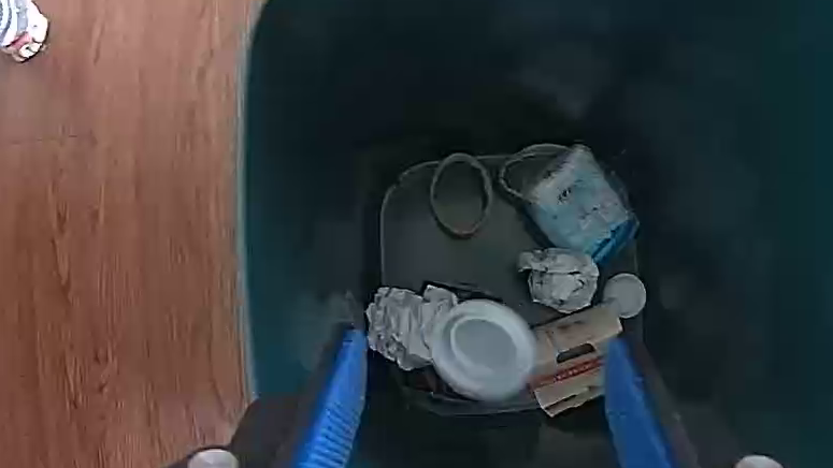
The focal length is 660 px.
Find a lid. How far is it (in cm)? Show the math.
Position in the image: (482, 344)
Edge pixels: (432, 332), (532, 365)
Apparent size = sqrt((532 - 432)**2 + (365 - 332)**2) = 105 px
Actual size ~ 6.5 cm
Distance from the camera = focal length * actual size / apparent size = 660 * 6.5 / 105 = 40.9 cm
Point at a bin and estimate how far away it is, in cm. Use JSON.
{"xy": [702, 47], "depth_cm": 29.6}
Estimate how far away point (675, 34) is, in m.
0.29
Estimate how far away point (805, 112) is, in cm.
25.5
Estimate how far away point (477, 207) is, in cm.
46.2
